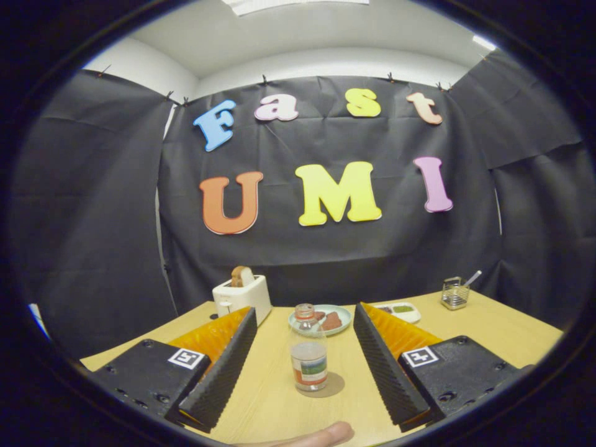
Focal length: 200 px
- white toaster position in the image: [242, 297]
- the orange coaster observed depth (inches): Not in frame
- pixel [226, 267] depth (from camera) (inches): 32.4
- further back: pixel [436, 253] or the small white dish at [399, 310]: pixel [436, 253]
- pale round plate (x, y): [326, 317]
